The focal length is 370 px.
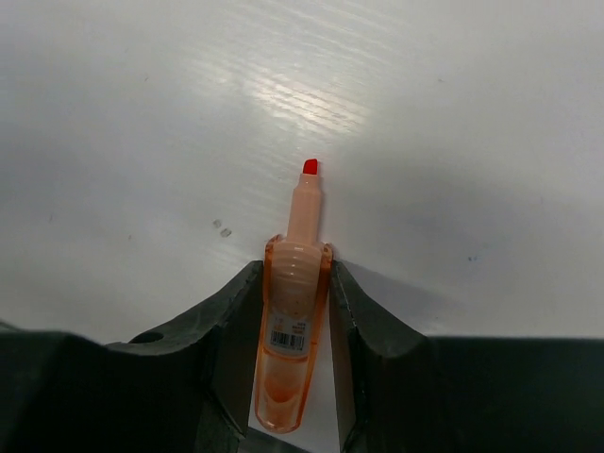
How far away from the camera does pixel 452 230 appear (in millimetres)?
141

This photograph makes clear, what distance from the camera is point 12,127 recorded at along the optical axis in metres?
0.156

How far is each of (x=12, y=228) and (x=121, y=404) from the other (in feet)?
0.548

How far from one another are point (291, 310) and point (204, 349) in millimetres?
76

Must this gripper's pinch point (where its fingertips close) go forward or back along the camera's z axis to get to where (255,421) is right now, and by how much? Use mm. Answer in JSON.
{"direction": "forward", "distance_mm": 19}

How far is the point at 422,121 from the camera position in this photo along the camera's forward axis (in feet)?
0.447

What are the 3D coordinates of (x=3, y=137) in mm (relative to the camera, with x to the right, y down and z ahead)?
(-132, -37, 158)

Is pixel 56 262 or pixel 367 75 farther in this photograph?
pixel 56 262

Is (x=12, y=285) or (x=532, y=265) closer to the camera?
(x=532, y=265)

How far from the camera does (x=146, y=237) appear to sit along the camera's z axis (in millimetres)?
157

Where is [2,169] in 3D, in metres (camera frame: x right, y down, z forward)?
(-0.135, -0.024, 0.160)

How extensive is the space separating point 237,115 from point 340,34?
0.160 feet

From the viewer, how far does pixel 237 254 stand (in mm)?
154

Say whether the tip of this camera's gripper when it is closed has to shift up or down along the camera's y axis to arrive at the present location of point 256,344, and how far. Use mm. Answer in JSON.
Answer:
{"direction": "down", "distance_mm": 18}

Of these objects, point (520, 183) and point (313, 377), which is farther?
point (313, 377)

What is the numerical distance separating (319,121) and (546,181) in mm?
87

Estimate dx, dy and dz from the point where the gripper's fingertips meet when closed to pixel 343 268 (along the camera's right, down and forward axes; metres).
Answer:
(0.018, -0.003, -0.015)

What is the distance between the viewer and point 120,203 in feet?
0.512

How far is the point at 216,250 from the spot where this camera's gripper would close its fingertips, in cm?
3.5

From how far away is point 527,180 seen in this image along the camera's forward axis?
5.33 inches

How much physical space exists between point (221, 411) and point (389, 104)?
11.4 centimetres

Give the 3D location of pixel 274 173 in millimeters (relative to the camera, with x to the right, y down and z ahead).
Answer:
(-14, -20, 146)

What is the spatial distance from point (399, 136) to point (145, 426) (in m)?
0.121

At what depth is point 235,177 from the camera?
5.84 inches

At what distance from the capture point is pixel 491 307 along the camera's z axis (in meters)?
0.145
